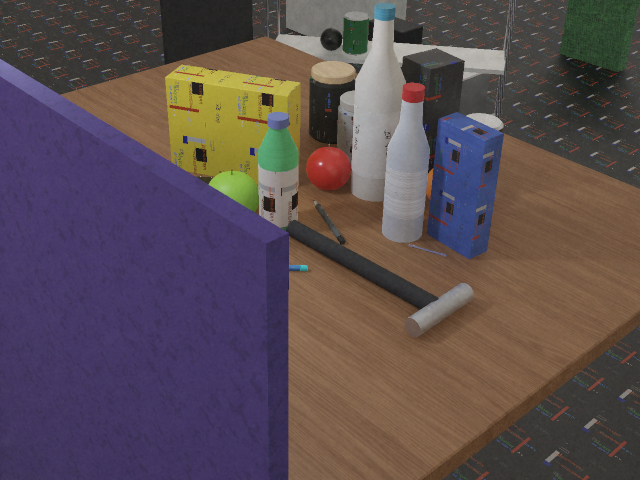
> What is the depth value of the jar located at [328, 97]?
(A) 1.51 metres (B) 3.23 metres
A
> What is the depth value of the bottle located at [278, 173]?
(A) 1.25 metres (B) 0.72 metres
A
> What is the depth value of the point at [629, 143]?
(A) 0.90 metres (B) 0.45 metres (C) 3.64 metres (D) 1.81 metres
C
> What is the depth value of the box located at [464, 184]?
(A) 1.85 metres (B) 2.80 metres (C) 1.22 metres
C
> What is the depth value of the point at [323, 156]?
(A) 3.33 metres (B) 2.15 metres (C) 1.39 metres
C
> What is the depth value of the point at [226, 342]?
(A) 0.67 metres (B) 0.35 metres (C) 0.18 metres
A
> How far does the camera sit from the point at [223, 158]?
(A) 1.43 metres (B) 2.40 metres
A
